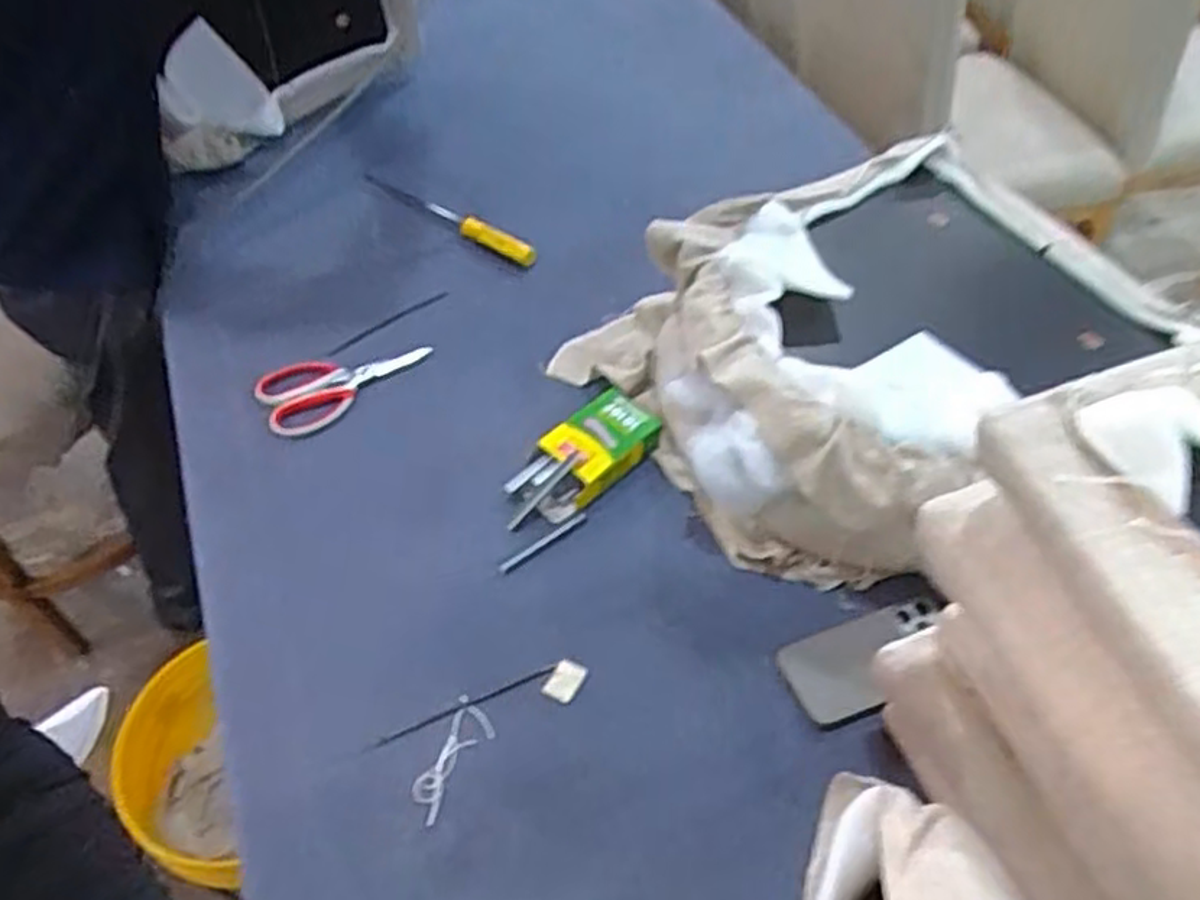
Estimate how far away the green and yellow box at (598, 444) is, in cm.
93.7
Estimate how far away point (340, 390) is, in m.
0.994
